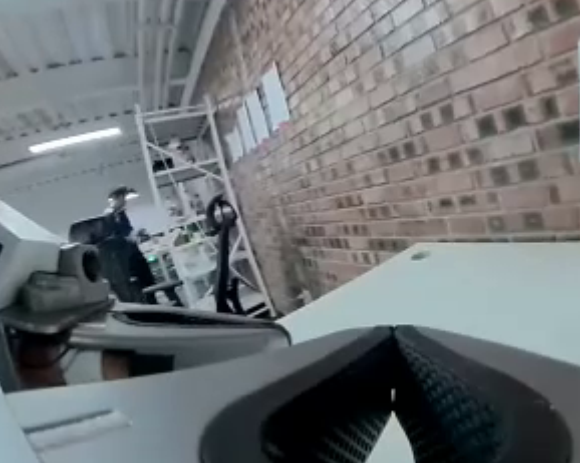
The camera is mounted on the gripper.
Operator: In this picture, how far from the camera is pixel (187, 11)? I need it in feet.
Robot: 8.1 ft or so.
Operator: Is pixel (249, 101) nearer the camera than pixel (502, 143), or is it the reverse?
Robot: Pixel (502, 143), by the look of it.
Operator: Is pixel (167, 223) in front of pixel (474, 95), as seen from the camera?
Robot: no
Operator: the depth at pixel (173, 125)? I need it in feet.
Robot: The camera is 8.7 ft from pixel (173, 125).
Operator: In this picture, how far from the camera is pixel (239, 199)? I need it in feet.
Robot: The camera is 8.8 ft from pixel (239, 199).
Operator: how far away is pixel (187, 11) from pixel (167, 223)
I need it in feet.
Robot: Straight line: 6.3 ft.
